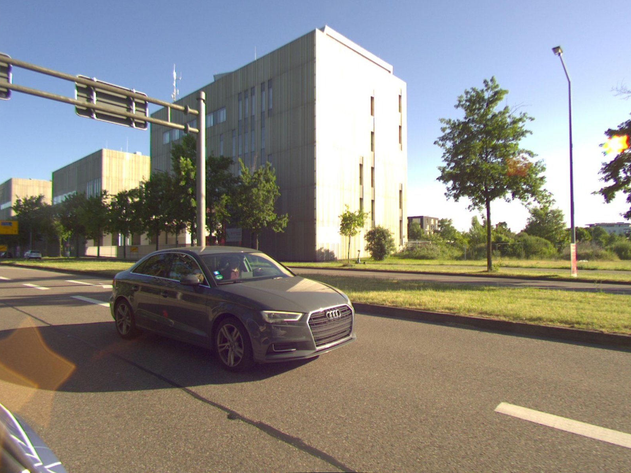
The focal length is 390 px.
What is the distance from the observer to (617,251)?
159 feet

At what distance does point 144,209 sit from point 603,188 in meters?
44.6

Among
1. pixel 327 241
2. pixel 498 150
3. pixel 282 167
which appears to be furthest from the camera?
pixel 282 167

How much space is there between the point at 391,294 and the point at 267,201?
25.7 meters

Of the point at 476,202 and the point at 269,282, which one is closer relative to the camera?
the point at 269,282

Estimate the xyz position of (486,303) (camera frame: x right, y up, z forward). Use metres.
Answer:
(3.37, -1.28, 7.59)

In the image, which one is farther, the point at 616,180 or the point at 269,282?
the point at 616,180

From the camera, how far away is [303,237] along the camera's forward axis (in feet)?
135

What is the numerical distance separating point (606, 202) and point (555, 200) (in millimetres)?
2226

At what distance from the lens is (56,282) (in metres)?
17.1

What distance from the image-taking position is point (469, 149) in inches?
835

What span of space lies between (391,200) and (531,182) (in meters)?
31.2

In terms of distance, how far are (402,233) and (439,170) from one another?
28.7 metres

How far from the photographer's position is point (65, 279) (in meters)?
18.3

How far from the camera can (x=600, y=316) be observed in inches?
239

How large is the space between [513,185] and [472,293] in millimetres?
12091

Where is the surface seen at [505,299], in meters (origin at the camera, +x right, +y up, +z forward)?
(4.01, -1.30, 8.12)

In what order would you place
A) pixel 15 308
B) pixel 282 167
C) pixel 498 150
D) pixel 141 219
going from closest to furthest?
pixel 15 308
pixel 498 150
pixel 282 167
pixel 141 219

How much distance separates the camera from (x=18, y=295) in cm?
1260

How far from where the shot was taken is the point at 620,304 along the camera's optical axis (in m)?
7.42

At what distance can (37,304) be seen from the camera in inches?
409

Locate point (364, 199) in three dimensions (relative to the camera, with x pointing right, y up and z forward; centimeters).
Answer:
(582, 426, 4613)

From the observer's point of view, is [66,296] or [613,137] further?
[613,137]
